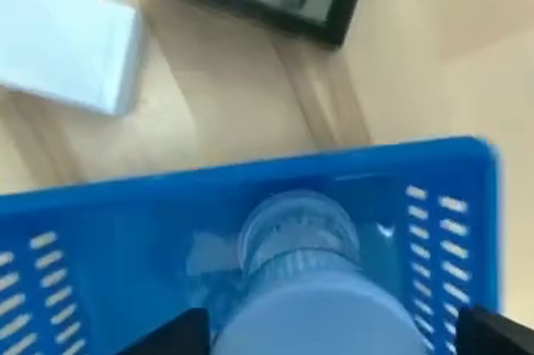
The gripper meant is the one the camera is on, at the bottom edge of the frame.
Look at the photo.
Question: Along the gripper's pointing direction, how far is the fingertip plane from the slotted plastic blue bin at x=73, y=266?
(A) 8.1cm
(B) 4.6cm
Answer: A

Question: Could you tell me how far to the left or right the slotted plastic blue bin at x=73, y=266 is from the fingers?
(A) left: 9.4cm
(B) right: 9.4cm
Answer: A

